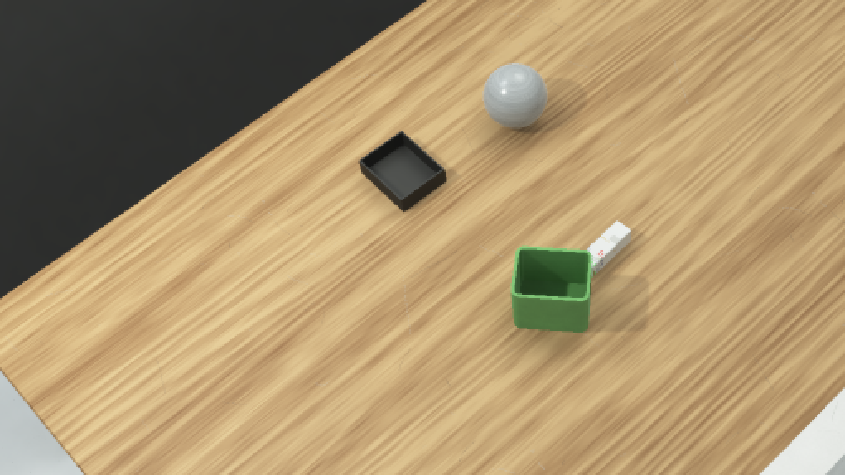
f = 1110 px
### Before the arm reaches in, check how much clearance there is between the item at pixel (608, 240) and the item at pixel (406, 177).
17 cm

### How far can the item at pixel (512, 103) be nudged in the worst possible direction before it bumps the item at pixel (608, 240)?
15 cm

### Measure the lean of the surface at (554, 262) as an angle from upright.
0°

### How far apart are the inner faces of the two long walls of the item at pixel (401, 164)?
5 cm

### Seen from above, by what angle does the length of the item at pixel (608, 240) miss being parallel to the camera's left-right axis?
45°

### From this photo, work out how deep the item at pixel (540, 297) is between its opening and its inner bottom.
5 cm

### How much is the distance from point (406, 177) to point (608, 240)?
22 cm

